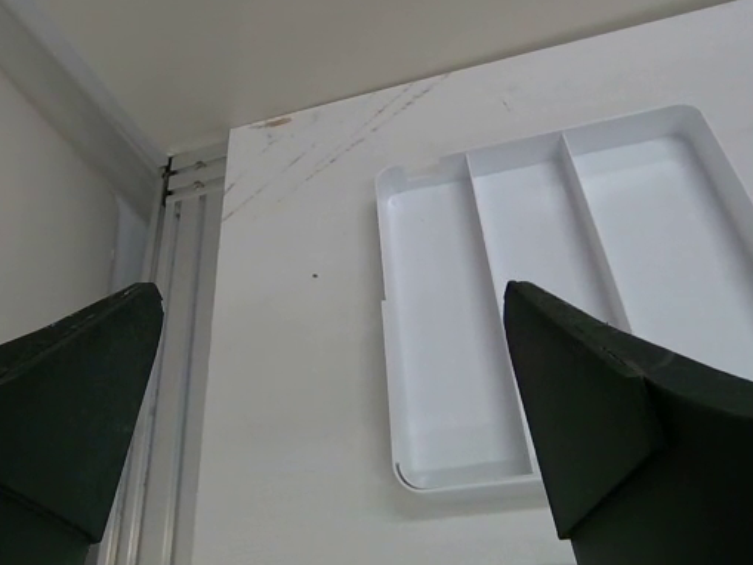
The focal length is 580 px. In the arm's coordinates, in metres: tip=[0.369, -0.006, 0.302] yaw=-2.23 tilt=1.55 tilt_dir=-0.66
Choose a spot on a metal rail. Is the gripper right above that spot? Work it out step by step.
Metal rail: pixel (176, 312)
Where the gripper would land: (463, 521)
Gap right in the image ~ -0.244 m
Gap up in the image ~ 0.194 m
Image right, in the arm's axes = (cos(yaw), sin(yaw)) = (cos(-2.23), sin(-2.23)) = (-0.612, -0.790)
Image up, in the arm's axes = (-sin(yaw), cos(yaw)) = (0.790, -0.612)
Move = gap right * image right + gap up * image up = -0.244 * (-0.612, -0.790) + 0.194 * (0.790, -0.612) = (0.303, 0.074) m
Goal = tip + move = (0.369, -0.006) + (0.303, 0.074) = (0.672, 0.068) m
Distance to move = sqrt(0.303**2 + 0.074**2) = 0.312 m
Lined up (within 0.02 m)? 0.312 >= 0.02, so no
